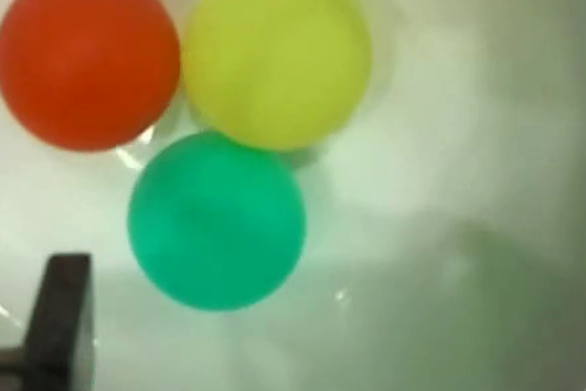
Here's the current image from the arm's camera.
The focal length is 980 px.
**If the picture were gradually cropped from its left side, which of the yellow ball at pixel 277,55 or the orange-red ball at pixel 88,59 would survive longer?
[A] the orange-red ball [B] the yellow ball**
B

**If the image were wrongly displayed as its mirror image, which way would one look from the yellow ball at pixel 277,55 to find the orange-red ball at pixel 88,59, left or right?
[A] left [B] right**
B

